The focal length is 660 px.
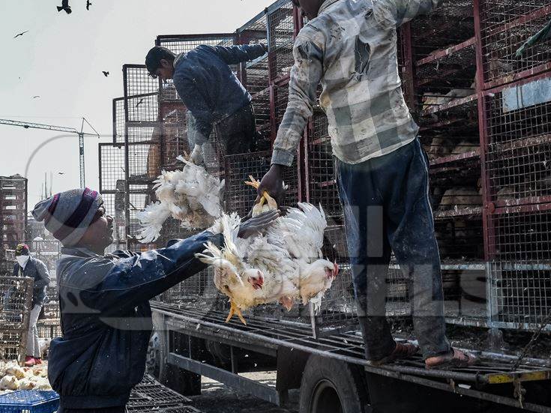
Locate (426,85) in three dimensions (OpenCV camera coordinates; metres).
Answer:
(1.42, -1.14, 6.25)

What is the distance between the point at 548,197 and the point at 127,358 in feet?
8.58

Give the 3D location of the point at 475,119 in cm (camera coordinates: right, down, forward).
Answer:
(166, -72, 555)

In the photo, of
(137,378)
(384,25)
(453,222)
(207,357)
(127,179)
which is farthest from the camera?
(127,179)

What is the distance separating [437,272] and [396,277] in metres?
1.23

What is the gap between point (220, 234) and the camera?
11.0 ft

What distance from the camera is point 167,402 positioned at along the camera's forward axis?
22.2 feet

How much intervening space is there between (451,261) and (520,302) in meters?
0.88

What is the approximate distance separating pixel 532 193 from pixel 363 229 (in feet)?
4.11

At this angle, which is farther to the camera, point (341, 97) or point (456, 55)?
point (456, 55)

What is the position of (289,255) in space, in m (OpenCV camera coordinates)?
(0.08, 0.28, 3.73)

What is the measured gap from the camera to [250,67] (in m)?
9.18

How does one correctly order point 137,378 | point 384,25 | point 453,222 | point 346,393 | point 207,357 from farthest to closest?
1. point 207,357
2. point 453,222
3. point 346,393
4. point 384,25
5. point 137,378

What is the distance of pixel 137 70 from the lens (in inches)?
476

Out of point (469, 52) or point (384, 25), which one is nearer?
point (384, 25)

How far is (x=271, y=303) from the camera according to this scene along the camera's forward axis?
7.05 meters

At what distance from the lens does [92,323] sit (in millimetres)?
3358

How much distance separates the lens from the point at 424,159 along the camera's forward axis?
4057 millimetres

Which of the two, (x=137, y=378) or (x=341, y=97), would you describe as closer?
(x=137, y=378)

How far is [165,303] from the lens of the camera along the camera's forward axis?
31.7ft

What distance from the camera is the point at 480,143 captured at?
181 inches

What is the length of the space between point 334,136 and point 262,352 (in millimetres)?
2858

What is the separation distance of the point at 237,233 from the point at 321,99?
4.51 ft
